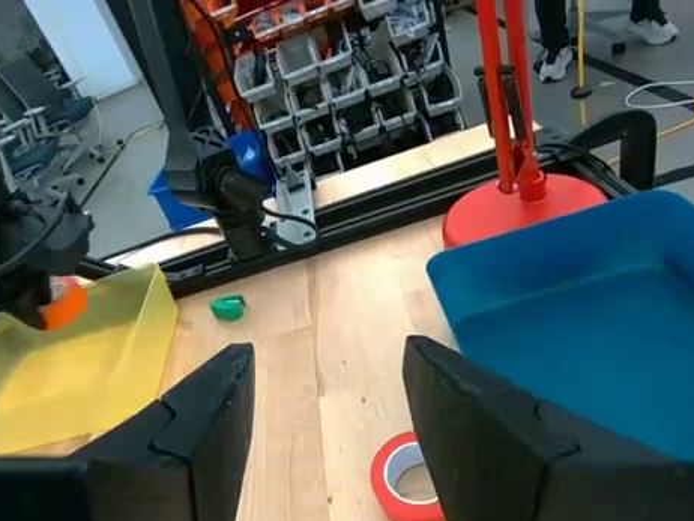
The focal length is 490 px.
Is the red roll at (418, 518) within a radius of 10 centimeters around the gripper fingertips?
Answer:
no
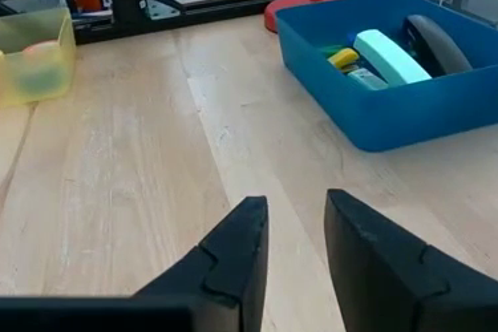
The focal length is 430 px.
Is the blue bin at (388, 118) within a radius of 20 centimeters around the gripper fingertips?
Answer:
no
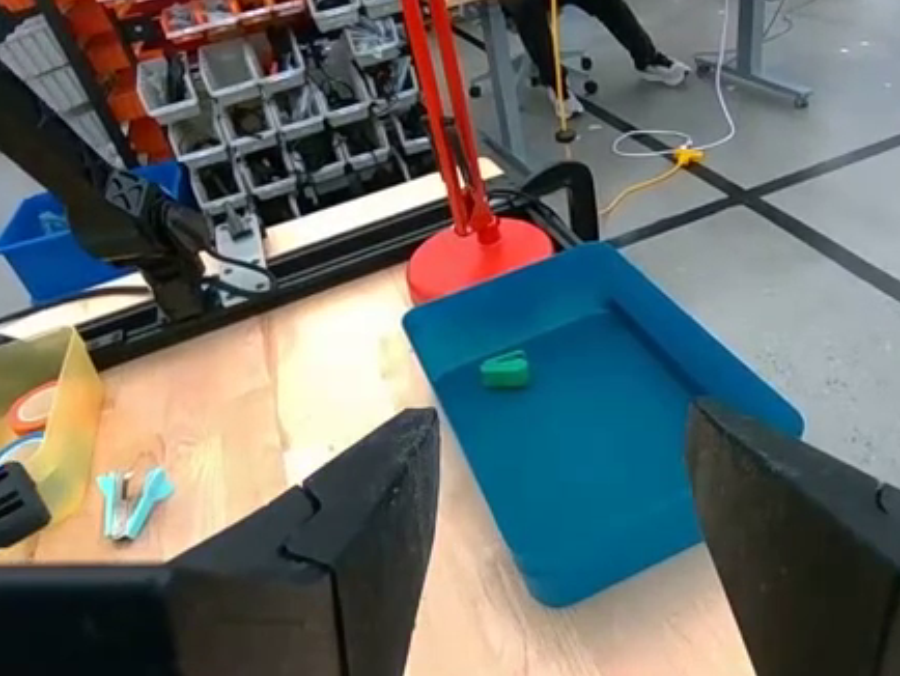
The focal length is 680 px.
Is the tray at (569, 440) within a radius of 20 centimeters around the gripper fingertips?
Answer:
no
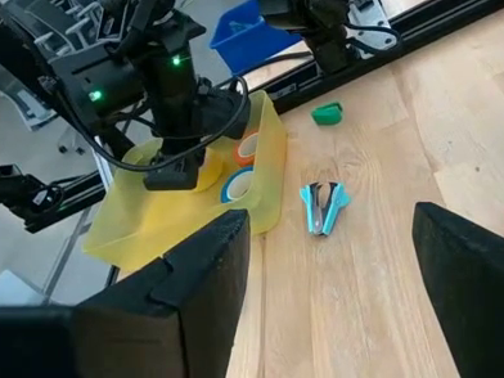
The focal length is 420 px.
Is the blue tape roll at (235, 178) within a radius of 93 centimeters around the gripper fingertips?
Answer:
yes
